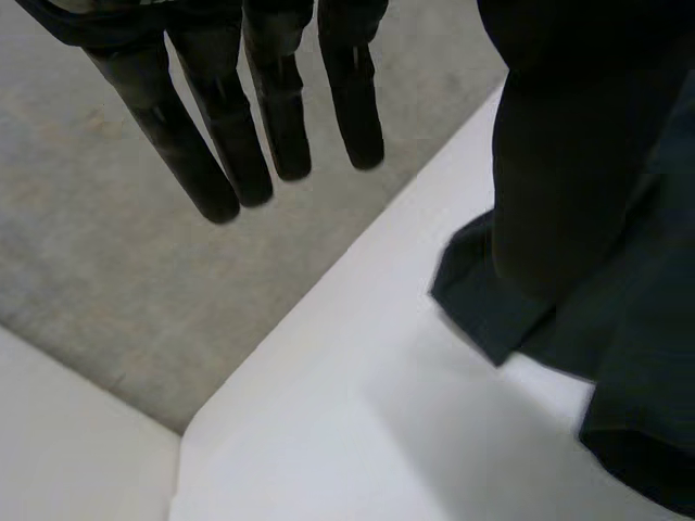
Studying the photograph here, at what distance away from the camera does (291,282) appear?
0.742m

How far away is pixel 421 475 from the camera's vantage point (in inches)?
12.69

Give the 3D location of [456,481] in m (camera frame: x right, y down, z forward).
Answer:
(0.077, 0.154, 0.300)

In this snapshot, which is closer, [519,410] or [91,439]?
[519,410]

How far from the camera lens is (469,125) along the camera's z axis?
0.751 metres

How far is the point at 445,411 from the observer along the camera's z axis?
348 millimetres

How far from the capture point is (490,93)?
77.7 centimetres

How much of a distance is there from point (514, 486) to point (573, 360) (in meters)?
0.091

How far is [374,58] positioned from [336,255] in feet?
1.103

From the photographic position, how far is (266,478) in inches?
17.96

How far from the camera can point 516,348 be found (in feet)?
1.104

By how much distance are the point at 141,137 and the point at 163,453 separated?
0.479m

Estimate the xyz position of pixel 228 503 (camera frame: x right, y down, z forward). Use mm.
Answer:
(-135, 269, 475)

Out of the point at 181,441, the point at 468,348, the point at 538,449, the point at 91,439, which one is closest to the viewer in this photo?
the point at 538,449

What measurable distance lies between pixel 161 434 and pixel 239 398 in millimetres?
160

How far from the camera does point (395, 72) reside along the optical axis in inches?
28.19

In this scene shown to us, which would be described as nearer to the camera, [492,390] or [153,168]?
[492,390]

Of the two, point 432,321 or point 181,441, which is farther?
point 181,441

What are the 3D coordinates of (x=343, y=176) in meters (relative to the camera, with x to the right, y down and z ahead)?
(-0.008, -0.150, 0.730)

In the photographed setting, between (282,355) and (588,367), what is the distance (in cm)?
45.4

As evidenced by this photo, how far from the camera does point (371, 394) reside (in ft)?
1.401

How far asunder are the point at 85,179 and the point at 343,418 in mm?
503

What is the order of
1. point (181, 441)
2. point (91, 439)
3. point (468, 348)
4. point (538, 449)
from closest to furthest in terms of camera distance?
point (538, 449), point (468, 348), point (91, 439), point (181, 441)
